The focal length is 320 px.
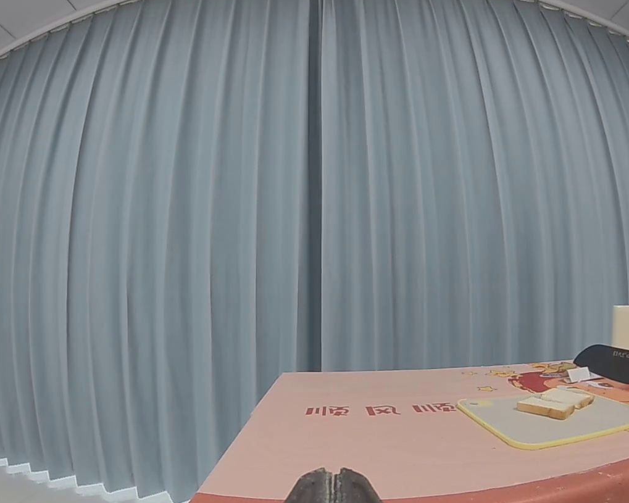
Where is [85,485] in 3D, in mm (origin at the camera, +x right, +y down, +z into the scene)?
(-1210, 1142, 1149)

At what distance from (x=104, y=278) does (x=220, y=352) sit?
66.8 cm

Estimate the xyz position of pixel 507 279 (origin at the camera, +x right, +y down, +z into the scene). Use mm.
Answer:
(835, 97, 1261)

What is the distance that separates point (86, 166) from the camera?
4.737ft

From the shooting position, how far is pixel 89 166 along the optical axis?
4.730 feet

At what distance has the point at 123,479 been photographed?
3.858ft

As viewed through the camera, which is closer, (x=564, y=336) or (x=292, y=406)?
(x=292, y=406)

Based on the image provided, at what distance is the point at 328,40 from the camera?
58.43 inches

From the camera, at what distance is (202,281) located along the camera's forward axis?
1.32m

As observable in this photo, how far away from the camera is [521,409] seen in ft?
1.25

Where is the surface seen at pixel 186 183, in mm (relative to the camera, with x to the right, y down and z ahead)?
(-571, -319, 1410)

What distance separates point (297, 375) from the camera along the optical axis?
0.74 metres

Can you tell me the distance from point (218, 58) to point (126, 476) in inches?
83.60

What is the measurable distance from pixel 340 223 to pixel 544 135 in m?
1.15

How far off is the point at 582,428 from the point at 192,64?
6.357ft

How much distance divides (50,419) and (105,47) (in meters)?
2.09

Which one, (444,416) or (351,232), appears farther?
(351,232)

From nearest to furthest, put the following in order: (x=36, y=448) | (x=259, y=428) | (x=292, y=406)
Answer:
(x=259, y=428) < (x=292, y=406) < (x=36, y=448)

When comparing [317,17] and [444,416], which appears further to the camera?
[317,17]

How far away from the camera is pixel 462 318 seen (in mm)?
1261

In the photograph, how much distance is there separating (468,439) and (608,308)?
1.58 meters

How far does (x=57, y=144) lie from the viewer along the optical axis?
1.48 m

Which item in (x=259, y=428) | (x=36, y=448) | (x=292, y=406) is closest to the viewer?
(x=259, y=428)
